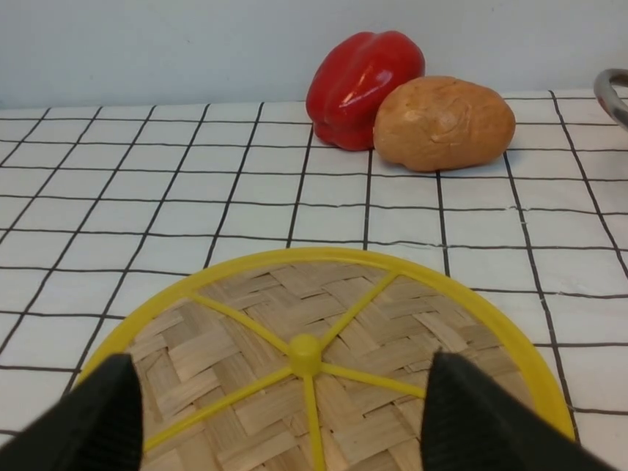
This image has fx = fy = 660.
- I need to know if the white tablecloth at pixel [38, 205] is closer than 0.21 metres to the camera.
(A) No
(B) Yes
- (A) No
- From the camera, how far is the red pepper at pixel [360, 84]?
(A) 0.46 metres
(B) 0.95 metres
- (A) 0.46 metres
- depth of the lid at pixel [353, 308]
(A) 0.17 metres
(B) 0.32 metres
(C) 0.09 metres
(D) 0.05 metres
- (B) 0.32 metres
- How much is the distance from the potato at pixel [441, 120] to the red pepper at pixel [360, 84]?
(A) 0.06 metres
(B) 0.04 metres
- (A) 0.06 metres
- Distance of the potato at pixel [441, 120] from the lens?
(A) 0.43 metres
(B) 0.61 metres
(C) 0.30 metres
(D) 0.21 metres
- (A) 0.43 metres
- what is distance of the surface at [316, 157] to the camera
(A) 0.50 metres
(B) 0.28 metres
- (A) 0.50 metres
